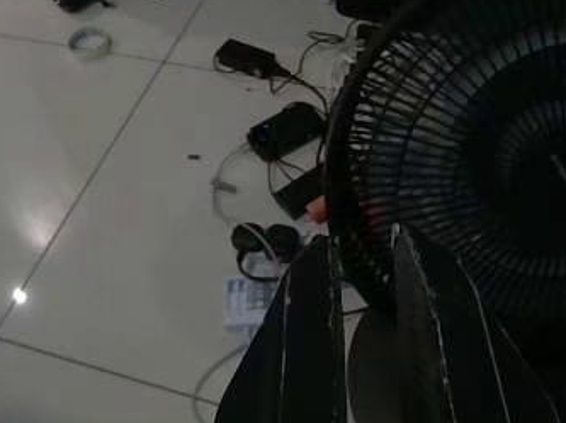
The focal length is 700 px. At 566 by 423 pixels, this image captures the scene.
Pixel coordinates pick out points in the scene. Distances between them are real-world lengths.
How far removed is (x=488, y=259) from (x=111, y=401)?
0.576 metres

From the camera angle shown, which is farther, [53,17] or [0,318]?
[53,17]

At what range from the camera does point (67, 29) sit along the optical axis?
1322 mm

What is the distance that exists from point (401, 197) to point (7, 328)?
683mm

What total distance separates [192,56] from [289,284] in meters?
1.187

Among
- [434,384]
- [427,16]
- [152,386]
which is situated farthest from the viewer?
[152,386]

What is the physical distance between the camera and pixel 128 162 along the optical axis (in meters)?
1.118

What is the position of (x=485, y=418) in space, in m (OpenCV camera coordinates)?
(0.021, 0.022, 0.073)

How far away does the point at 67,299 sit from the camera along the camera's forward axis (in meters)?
0.996

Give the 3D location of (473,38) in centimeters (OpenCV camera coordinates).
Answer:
(12.5, -11.3, 44.4)

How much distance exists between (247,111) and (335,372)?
3.563 feet

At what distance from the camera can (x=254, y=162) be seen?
42.85 inches

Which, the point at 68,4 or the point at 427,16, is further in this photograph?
the point at 68,4

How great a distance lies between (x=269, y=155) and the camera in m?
1.080

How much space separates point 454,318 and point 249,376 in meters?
0.026

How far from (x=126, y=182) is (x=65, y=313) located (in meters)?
0.224

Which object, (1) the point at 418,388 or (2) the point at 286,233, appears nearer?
(1) the point at 418,388

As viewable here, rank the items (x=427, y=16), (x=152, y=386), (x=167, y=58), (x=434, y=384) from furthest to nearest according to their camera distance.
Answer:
(x=167, y=58) → (x=152, y=386) → (x=427, y=16) → (x=434, y=384)

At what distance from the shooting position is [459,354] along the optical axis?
0.080m

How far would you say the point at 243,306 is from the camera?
947mm

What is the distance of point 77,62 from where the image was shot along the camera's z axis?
1265 mm

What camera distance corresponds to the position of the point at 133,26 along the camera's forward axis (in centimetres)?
130.4

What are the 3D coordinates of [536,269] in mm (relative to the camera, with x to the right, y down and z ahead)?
(191, 43, 518)
